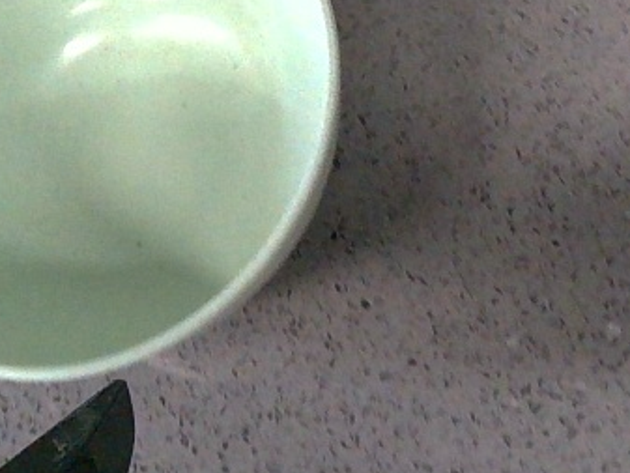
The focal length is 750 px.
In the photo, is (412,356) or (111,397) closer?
(111,397)

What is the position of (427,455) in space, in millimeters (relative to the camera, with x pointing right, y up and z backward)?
(31, -60, -201)

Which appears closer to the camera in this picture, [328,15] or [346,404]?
[328,15]

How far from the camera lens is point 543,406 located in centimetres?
19.6

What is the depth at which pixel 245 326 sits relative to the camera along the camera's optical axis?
220 millimetres

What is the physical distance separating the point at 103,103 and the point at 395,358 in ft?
0.405

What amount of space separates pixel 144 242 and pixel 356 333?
0.072 meters

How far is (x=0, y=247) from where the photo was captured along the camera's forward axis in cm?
22.0

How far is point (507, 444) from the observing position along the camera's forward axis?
0.646ft

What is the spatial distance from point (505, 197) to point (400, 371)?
5.7 cm

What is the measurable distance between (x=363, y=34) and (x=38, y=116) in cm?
10.5

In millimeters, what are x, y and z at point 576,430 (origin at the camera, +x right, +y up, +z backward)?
(69, -52, -193)

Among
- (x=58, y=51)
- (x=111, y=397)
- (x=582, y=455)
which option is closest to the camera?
(x=111, y=397)

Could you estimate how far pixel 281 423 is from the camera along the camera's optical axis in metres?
0.212

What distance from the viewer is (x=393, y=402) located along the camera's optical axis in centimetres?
20.6

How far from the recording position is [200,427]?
0.218 m

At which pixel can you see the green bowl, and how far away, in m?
[81, 103], 0.242 m

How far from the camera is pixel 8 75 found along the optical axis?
232 mm
